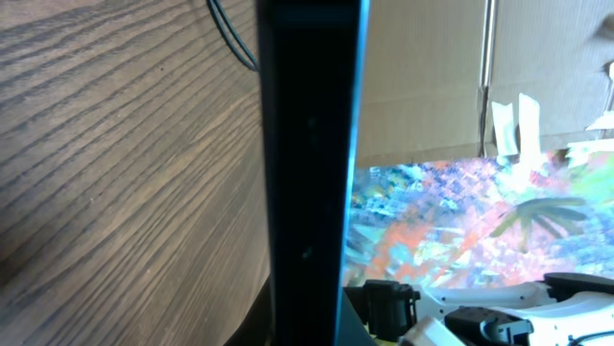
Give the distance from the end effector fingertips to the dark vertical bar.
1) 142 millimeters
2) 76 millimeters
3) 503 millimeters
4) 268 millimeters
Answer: 2)
